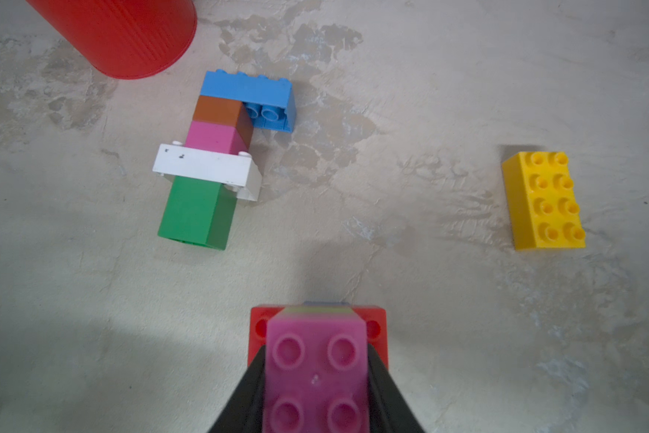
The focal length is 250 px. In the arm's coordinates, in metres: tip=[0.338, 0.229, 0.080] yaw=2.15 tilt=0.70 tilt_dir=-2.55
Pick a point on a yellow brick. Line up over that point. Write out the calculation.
Yellow brick: at (545, 209)
Where the gripper would land: (318, 363)
Gap right in the picture ≈ 0.155 m
Gap up in the picture ≈ 0.076 m
Picture right, in the arm's axes = (cos(yaw), sin(yaw)) = (cos(2.15), sin(2.15)) = (-0.547, 0.837)
Picture up, in the arm's axes = (-sin(yaw), cos(yaw)) = (-0.837, -0.547)
Move = gap right · picture right + gap up · picture up = 0.155 · (-0.547, 0.837) + 0.076 · (-0.837, -0.547) = (-0.148, 0.088) m
Goal = tip + move = (0.338, 0.229) + (-0.148, 0.088) = (0.190, 0.317) m
Length of the move = √((-0.148)² + 0.088²) = 0.172 m
Already lined up (within 0.02 m)? 0.172 ≥ 0.02, so no
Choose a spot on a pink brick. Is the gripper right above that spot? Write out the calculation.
Pink brick: at (218, 138)
Where the gripper would land: (318, 363)
Gap right in the picture ≈ -0.070 m
Gap up in the picture ≈ 0.118 m
Picture right, in the arm's axes = (cos(yaw), sin(yaw)) = (cos(2.15), sin(2.15)) = (-0.547, 0.837)
Picture up, in the arm's axes = (-sin(yaw), cos(yaw)) = (-0.837, -0.547)
Move = gap right · picture right + gap up · picture up = -0.070 · (-0.547, 0.837) + 0.118 · (-0.837, -0.547) = (-0.060, -0.123) m
Goal = tip + move = (0.338, 0.229) + (-0.060, -0.123) = (0.278, 0.106) m
Length of the move = √((-0.060)² + (-0.123)²) = 0.137 m
Lined up (within 0.02 m)? 0.137 ≥ 0.02, so no
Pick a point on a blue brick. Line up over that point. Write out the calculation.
Blue brick: at (265, 95)
Where the gripper would land: (318, 363)
Gap right in the picture ≈ -0.039 m
Gap up in the picture ≈ 0.150 m
Picture right, in the arm's axes = (cos(yaw), sin(yaw)) = (cos(2.15), sin(2.15)) = (-0.547, 0.837)
Picture up, in the arm's axes = (-sin(yaw), cos(yaw)) = (-0.837, -0.547)
Move = gap right · picture right + gap up · picture up = -0.039 · (-0.547, 0.837) + 0.150 · (-0.837, -0.547) = (-0.104, -0.115) m
Goal = tip + move = (0.338, 0.229) + (-0.104, -0.115) = (0.234, 0.114) m
Length of the move = √((-0.104)² + (-0.115)²) = 0.155 m
Already lined up (within 0.02 m)? 0.155 ≥ 0.02, so no
